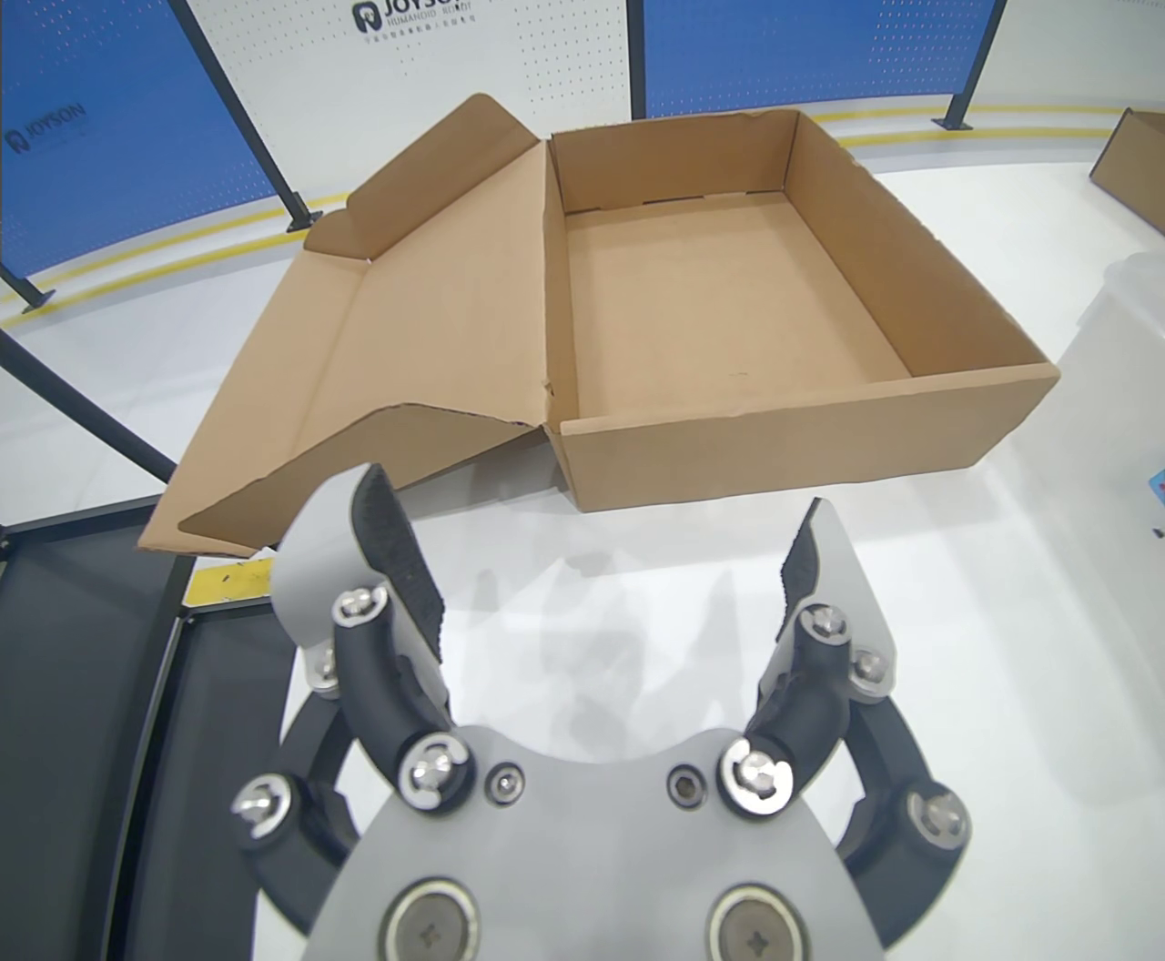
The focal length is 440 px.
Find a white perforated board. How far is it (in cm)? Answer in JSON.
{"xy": [338, 85], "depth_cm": 130.1}
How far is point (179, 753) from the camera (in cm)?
31.3
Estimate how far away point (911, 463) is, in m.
0.211
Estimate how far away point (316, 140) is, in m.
1.407
